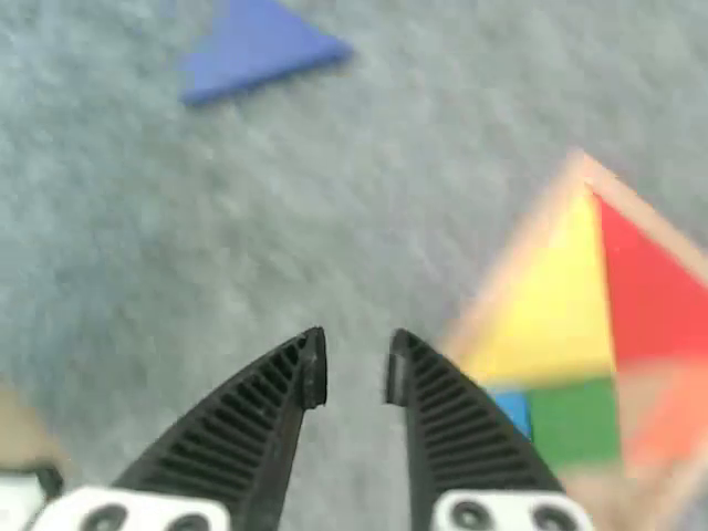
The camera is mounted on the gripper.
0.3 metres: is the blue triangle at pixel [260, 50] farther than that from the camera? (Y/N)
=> N
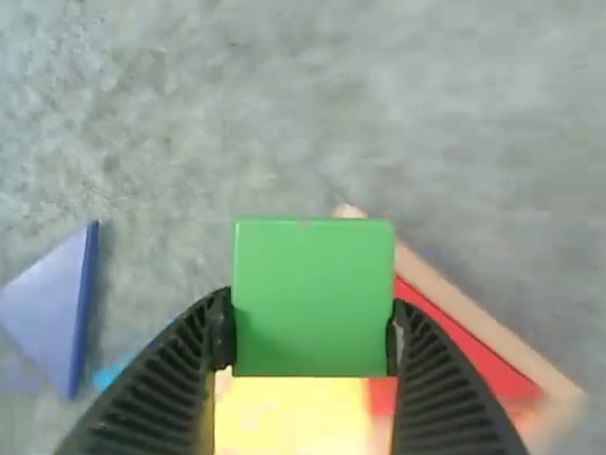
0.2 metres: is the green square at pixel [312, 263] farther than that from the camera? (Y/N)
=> N
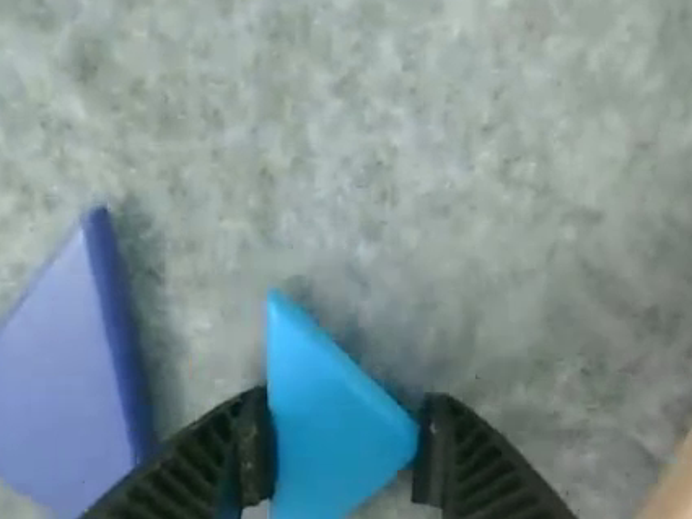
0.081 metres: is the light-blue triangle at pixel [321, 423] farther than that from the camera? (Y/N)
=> Y
